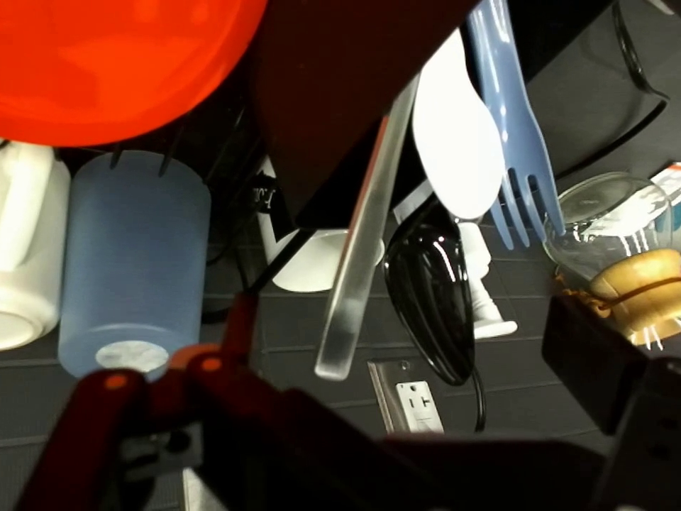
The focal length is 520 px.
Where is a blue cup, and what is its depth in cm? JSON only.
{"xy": [134, 256], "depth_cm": 27.4}
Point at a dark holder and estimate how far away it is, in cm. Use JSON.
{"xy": [343, 92], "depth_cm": 19.1}
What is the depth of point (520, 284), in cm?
57.4
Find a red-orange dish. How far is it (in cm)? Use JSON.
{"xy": [59, 64], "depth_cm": 20.9}
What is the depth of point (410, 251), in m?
0.210
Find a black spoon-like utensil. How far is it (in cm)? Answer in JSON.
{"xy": [431, 297], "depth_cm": 21.0}
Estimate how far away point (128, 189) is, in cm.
29.1
